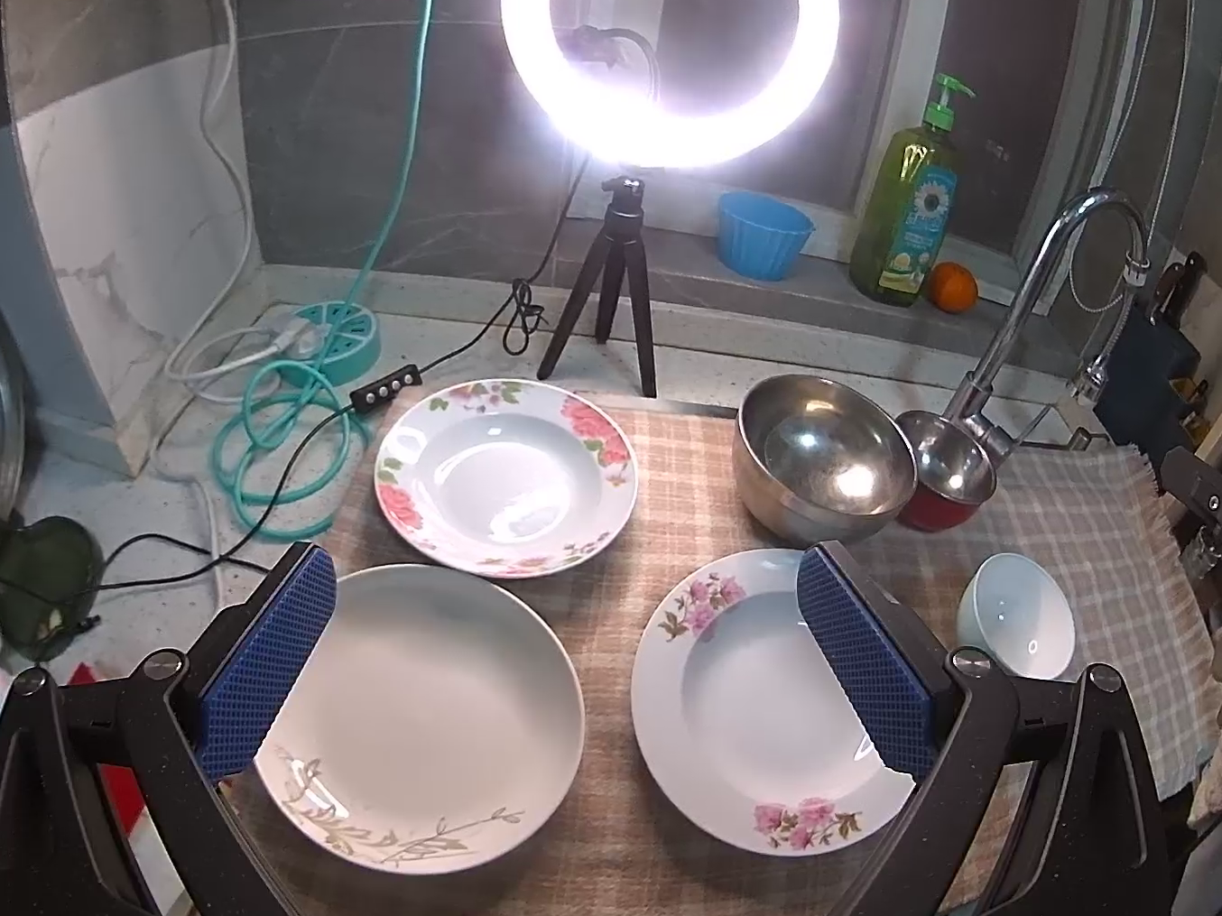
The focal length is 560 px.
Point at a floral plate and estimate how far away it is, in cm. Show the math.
Pixel: (504, 478)
Opposite edges: (375, 479), (636, 479)
Apparent size = 636 - 375 = 261 px
True size ~ 17.5 cm
Distance = focal length * true size / apparent size = 560 * 17.5 / 261 = 37.5 cm
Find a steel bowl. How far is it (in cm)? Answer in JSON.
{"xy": [820, 458], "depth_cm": 39.5}
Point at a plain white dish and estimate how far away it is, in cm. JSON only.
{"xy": [424, 739], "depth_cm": 24.7}
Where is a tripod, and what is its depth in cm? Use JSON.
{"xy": [615, 254], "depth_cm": 46.5}
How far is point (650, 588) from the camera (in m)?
0.33
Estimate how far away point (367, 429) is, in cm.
45.6
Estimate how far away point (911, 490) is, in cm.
32.1
